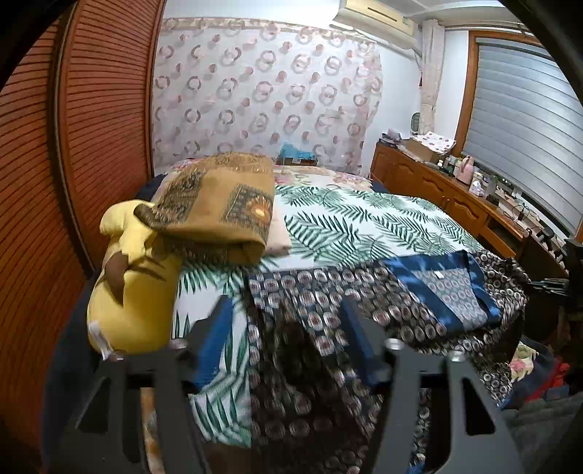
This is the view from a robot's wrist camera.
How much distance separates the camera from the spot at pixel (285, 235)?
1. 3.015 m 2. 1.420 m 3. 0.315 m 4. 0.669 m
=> 3.
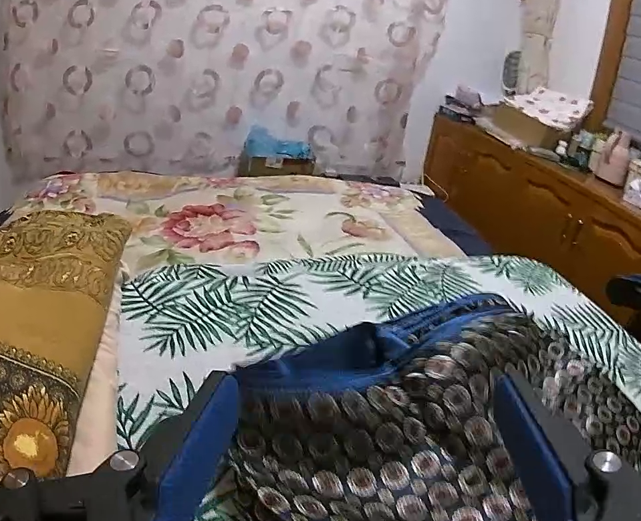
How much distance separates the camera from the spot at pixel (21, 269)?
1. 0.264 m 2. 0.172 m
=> 1.
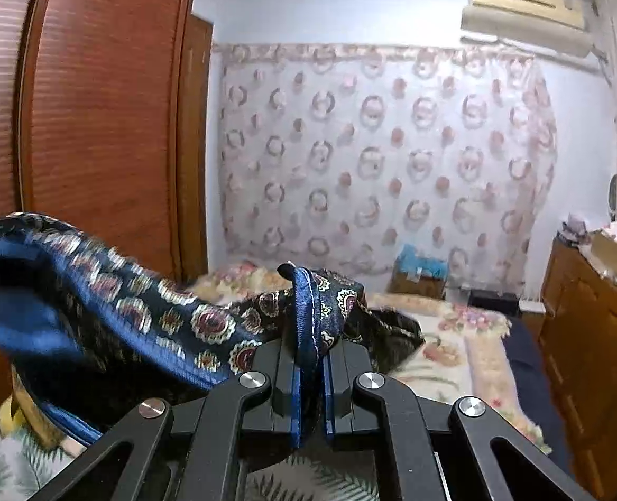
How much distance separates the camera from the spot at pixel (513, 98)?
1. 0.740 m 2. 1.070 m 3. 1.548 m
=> 3.
